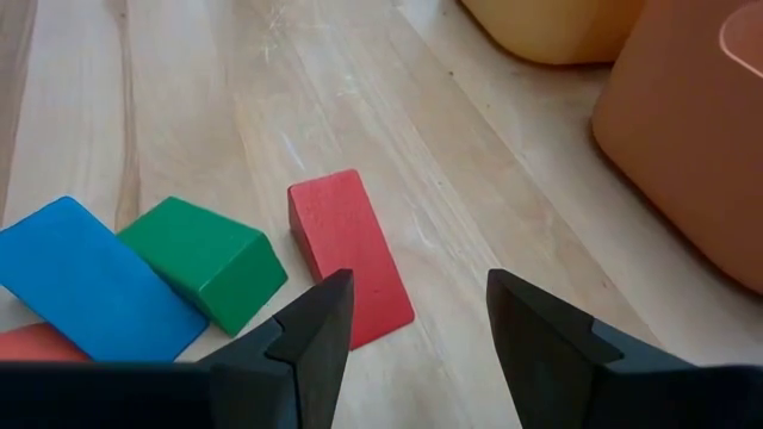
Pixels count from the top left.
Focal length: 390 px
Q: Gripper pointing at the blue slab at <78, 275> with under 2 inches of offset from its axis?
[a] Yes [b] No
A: b
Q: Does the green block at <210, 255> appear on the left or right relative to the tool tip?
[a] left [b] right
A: a
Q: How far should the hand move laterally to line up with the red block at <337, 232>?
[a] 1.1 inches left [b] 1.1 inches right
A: a
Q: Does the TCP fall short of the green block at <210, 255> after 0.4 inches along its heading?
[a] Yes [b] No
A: a
